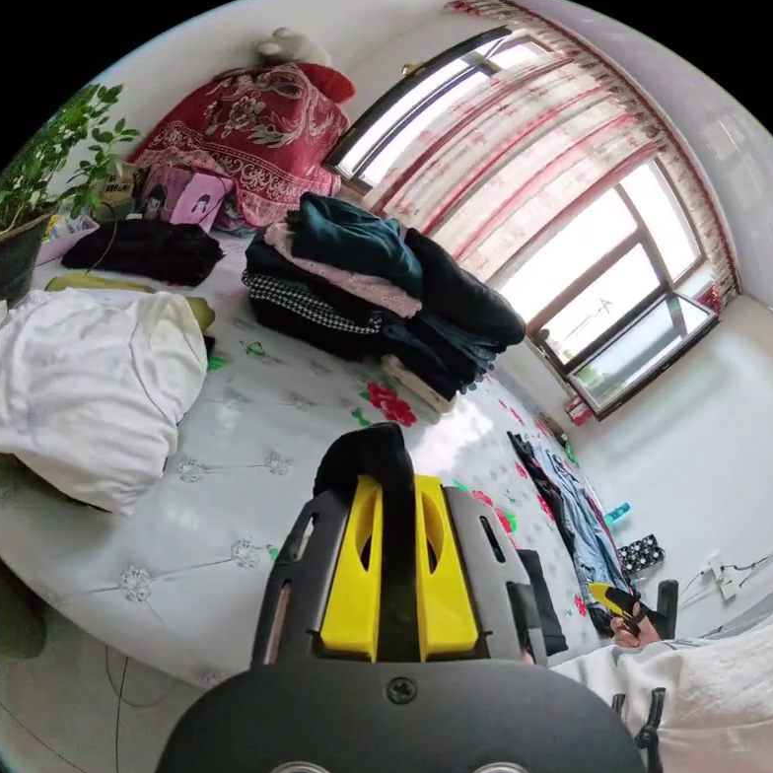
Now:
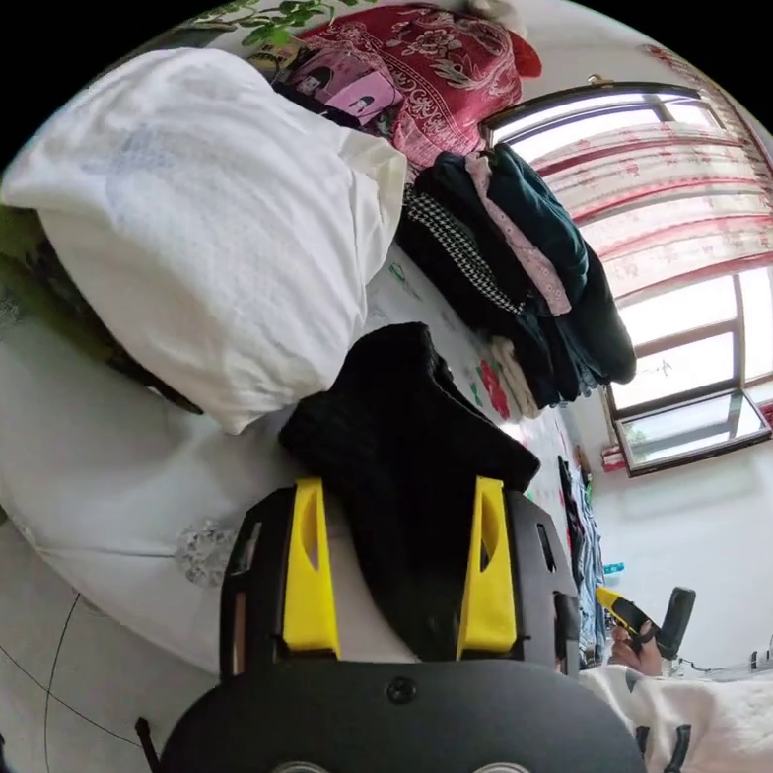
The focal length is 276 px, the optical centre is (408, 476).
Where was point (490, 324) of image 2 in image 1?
[370, 349]
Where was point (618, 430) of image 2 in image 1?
[572, 382]
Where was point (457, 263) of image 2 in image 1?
[306, 316]
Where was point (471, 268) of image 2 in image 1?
[319, 315]
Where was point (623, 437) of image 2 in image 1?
[579, 386]
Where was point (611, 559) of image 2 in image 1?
[613, 504]
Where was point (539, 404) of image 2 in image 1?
[448, 397]
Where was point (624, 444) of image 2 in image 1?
[582, 392]
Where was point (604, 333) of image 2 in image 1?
[473, 309]
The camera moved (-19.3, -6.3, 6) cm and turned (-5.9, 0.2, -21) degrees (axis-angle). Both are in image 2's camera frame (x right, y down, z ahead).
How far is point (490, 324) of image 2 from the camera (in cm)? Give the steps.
Match in image 1: (370, 349)
Lens distortion: too large to triangulate
Depth by eye ≈ 66.1 cm
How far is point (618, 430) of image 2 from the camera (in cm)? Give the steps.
Match in image 1: (572, 382)
Lens distortion: too large to triangulate
Depth by eye ≈ 229.1 cm
